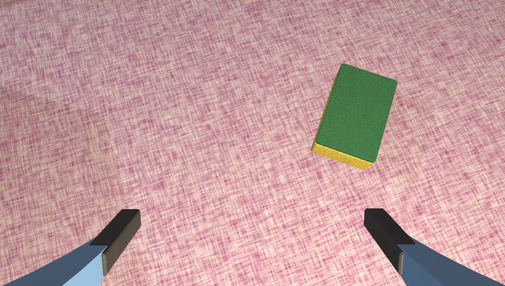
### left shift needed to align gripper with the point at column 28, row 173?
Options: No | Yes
Yes

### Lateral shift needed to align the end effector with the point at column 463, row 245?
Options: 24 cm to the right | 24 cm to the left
24 cm to the right

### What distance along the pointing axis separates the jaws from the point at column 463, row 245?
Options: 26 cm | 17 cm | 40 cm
26 cm

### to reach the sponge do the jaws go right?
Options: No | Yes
Yes

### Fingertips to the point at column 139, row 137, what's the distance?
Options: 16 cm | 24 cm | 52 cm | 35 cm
35 cm

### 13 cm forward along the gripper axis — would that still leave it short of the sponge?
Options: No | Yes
Yes

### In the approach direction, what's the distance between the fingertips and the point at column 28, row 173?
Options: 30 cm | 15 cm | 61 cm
30 cm

